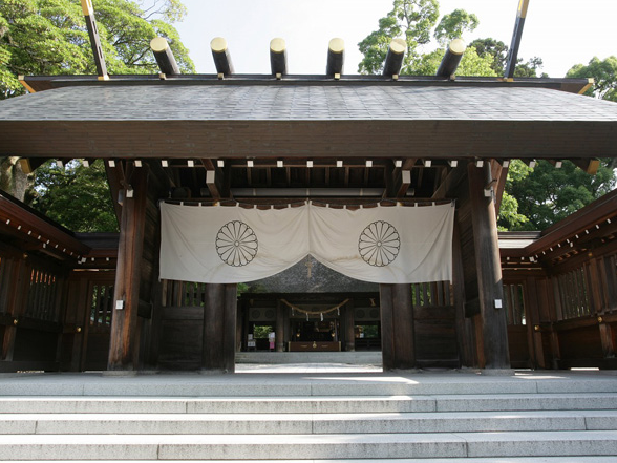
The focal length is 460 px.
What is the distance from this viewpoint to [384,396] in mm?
4993

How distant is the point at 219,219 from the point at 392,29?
15815 millimetres

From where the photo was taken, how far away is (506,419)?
426 centimetres

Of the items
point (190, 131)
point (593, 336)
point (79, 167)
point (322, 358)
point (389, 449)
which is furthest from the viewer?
point (322, 358)

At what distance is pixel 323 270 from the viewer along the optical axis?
777 inches

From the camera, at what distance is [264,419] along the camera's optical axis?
4.26 meters

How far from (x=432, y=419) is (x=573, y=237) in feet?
17.6

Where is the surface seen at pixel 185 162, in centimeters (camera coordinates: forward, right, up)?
(826, -220, 123)

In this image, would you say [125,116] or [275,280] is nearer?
[125,116]

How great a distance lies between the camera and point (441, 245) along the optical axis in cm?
826

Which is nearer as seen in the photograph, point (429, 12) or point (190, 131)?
point (190, 131)

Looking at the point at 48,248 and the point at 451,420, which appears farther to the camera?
the point at 48,248

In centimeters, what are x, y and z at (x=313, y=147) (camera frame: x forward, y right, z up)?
(625, 6, 113)

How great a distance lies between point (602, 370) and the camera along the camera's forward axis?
758 cm

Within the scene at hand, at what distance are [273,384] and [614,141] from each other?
545 cm

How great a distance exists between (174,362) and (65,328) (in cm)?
272

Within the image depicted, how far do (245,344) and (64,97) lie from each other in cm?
1568

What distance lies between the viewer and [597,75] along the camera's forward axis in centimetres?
2214

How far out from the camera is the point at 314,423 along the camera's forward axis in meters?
4.18

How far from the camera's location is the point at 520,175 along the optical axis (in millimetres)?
17031

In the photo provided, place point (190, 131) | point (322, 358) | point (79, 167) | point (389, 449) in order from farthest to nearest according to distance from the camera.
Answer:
point (322, 358)
point (79, 167)
point (190, 131)
point (389, 449)

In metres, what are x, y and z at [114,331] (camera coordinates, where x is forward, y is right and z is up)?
(7.03, -2.94, -1.52)

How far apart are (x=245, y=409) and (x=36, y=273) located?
239 inches
